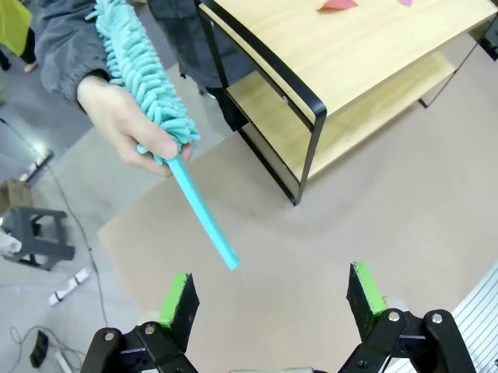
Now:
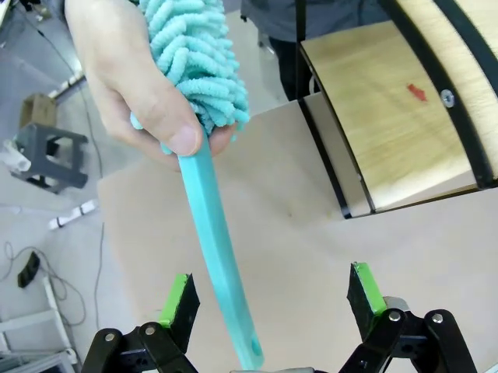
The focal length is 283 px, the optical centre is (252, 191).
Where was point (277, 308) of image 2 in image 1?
[264, 289]
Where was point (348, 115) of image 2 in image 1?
[267, 128]
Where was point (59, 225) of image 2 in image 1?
[58, 299]
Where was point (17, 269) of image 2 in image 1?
[27, 350]
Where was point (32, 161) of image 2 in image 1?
[22, 241]
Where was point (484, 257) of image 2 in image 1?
[423, 204]
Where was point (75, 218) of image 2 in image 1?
[72, 289]
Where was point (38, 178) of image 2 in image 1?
[28, 258]
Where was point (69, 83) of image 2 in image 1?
[37, 164]
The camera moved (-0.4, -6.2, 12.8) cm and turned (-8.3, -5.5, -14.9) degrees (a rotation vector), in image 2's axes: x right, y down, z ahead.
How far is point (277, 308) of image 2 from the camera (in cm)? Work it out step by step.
Same point in image 1: (264, 289)
Lens distortion: too large to triangulate
Estimated depth ≈ 40.3 cm
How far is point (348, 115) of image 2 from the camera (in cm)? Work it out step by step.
Same point in image 1: (267, 128)
Lens distortion: too large to triangulate
Estimated depth ≈ 26.5 cm
